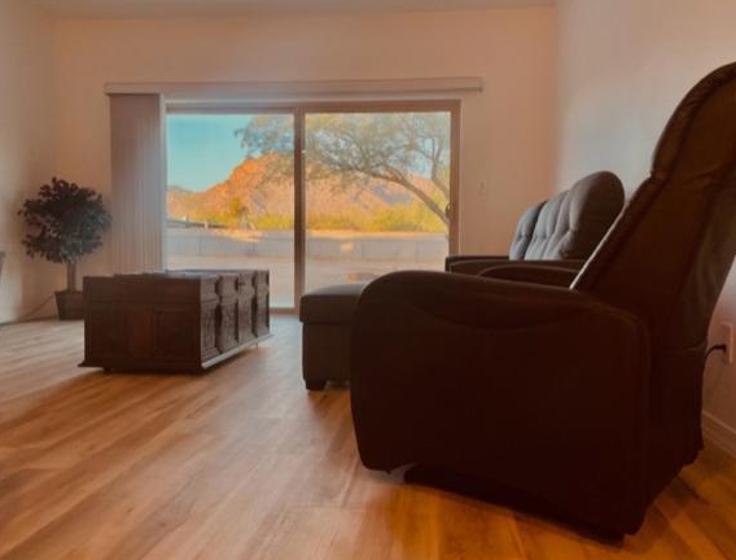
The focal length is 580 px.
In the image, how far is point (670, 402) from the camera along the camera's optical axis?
130 centimetres

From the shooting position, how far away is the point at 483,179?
17.3 ft

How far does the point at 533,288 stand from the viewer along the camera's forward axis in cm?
132

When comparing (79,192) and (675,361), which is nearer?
(675,361)

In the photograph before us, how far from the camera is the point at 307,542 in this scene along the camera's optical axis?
1.28 metres

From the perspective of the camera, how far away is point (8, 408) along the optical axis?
2.37 m

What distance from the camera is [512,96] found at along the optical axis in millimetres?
5201

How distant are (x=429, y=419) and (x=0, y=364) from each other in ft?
9.34

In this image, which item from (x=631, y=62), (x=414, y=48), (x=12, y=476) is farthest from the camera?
(x=414, y=48)

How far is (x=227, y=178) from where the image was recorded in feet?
19.2

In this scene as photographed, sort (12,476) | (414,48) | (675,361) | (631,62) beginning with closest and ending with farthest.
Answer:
(675,361)
(12,476)
(631,62)
(414,48)

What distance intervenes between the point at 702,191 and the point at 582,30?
3.37m

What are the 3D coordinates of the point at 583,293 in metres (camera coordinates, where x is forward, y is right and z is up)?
(1.27, 0.48, -0.03)

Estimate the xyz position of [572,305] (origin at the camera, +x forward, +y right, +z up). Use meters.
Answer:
(1.26, 0.45, -0.06)

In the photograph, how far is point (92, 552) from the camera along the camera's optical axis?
4.05 ft

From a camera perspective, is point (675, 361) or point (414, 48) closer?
point (675, 361)

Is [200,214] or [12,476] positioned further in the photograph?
[200,214]

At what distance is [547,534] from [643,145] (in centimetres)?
197

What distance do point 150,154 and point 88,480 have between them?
447cm

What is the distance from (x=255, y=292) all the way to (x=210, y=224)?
7.74 feet

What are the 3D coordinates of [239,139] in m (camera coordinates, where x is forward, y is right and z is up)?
(5.76, -1.26, 1.38)

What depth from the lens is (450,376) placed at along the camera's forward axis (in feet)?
4.74

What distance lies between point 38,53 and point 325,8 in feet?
8.73
